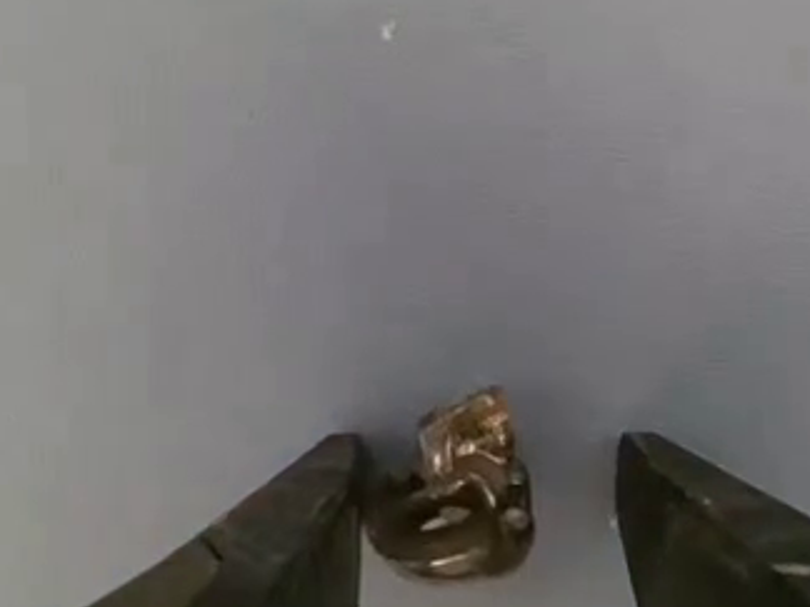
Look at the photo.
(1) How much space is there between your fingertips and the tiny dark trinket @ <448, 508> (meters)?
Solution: 0.014 meters
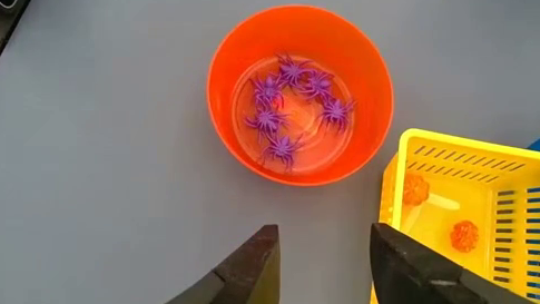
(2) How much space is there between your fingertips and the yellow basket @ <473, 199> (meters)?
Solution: 0.211 meters
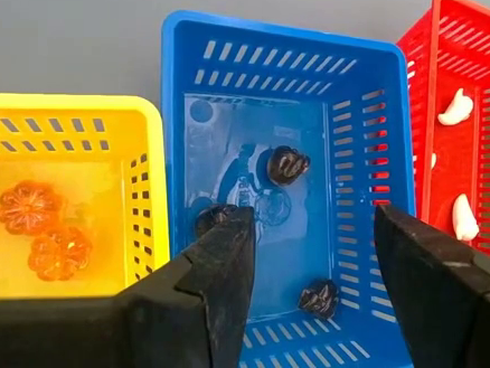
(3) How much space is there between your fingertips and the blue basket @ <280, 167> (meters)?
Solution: 0.087 meters
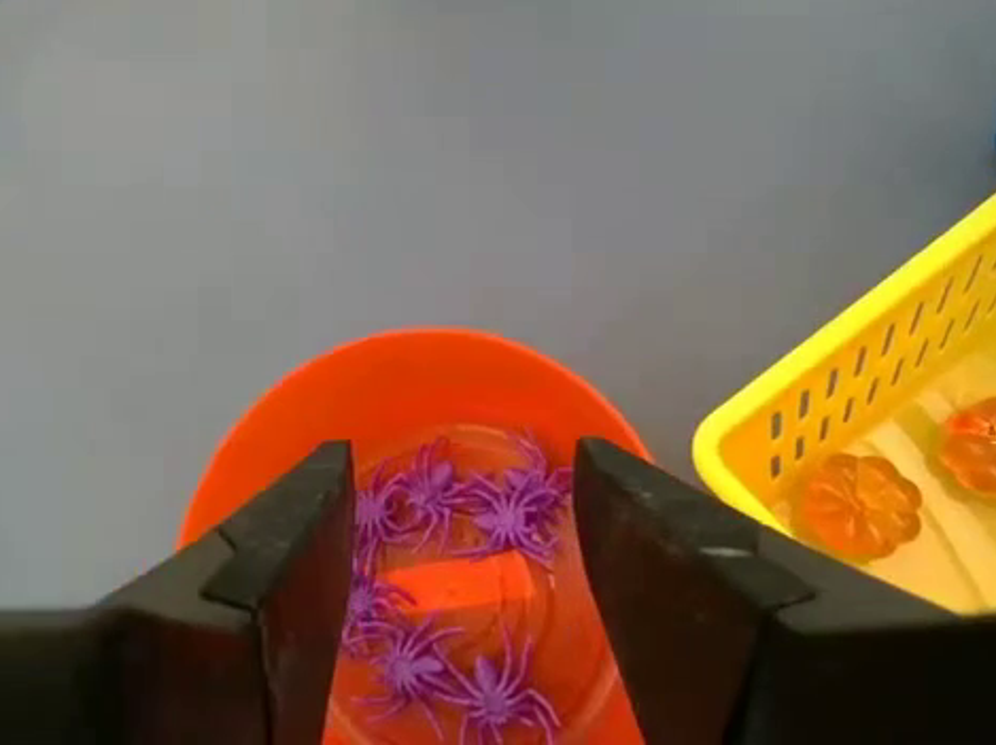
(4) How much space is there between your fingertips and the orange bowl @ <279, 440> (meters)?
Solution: 0.087 meters
